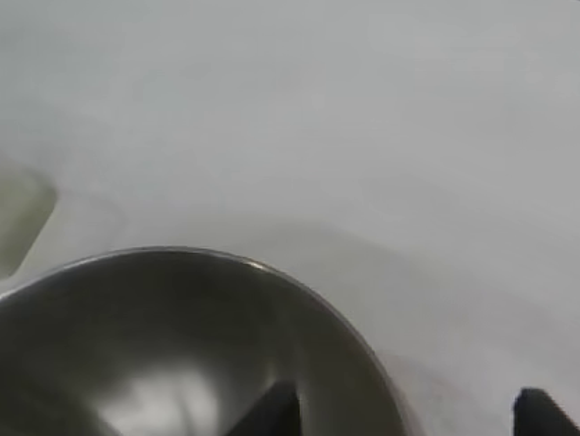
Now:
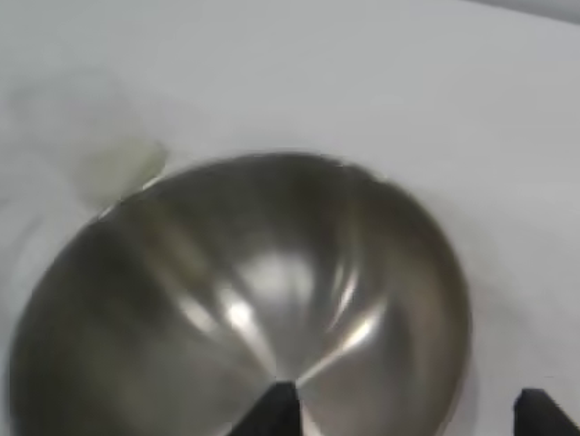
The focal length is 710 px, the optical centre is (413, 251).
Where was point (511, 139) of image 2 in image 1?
[467, 190]
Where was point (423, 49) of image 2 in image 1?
[359, 61]
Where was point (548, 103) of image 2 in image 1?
[512, 136]
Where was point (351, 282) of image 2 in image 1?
hidden
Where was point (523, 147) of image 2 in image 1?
[482, 202]
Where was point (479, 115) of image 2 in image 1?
[428, 156]
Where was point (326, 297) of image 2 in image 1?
out of view
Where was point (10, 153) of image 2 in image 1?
out of view
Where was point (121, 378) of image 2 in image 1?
out of view
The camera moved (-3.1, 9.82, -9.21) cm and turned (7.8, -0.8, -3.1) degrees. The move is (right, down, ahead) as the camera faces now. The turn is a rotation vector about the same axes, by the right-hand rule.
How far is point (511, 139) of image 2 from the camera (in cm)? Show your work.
Match in image 1: (467, 190)
Lens distortion: small
With the camera's turn undone = (467, 190) rotated by (-7.8, 0.8, 3.1) degrees = (477, 290)
Shift in y = 290 - 139 = 151 px
Pixels from centre = 290 - 251 = 39 px
Depth = (focal length * move down - pixels from centre * move ahead) / shift = (710 * 9.82 - 39 * (-9.21)) / 151 = (6972.2 - (-359.19)) / 151 = 7331.39 / 151 = 48.6 cm
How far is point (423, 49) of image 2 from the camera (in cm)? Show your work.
Match in image 1: (359, 61)
Lens distortion: small
With the camera's turn undone = (359, 61) rotated by (-7.8, 0.8, 3.1) degrees = (378, 159)
Shift in y = 159 - 49 = 110 px
Pixels from centre = 159 - 251 = -92 px
Depth = (focal length * move down - pixels from centre * move ahead) / shift = (710 * 9.82 - (-92) * (-9.21)) / 110 = (6972.2 - 847.32) / 110 = 6124.88 / 110 = 55.7 cm
